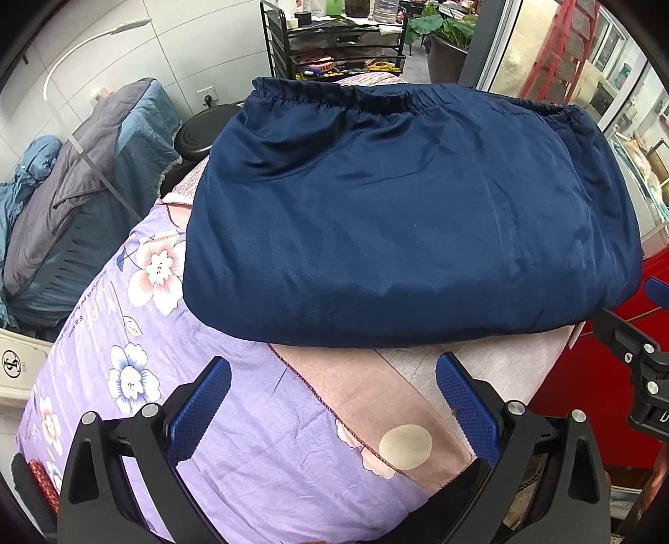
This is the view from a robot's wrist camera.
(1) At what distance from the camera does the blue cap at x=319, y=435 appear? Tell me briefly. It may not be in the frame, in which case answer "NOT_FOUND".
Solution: NOT_FOUND
(2) How far is the spot at pixel x=329, y=79 from where the picture was taken? Answer in a sentence.
Solution: The distance from the camera to the spot at pixel x=329, y=79 comes out to 56.4 cm.
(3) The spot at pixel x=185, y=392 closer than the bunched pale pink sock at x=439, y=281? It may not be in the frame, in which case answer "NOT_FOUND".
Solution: NOT_FOUND
(4) Find a pink cloth strip. Give the pixel, then the depth in cm. It may not be in the frame, in which case answer "NOT_FOUND".
Solution: x=368, y=389, 30.6 cm
(5) Point to the purple floral sheet, then give the depth in cm. It may not be in the frame, in which case answer "NOT_FOUND".
Solution: x=126, y=335, 35.0 cm
